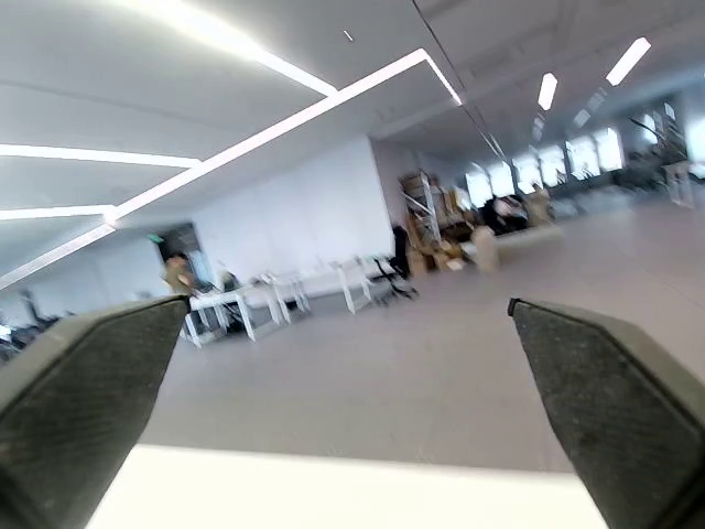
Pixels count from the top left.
Order pixel <209, 510> and pixel <140, 402> by distance to the camera: which is closest? Pixel <140, 402>.
So which is further, pixel <678, 472> or pixel <557, 355>? Pixel <557, 355>.
Which one is deeper in the image, pixel <134, 305> or pixel <230, 496>? Pixel <230, 496>.
If I'm looking through this camera, how far away is pixel <590, 484>? No need to be exact. 7 cm.
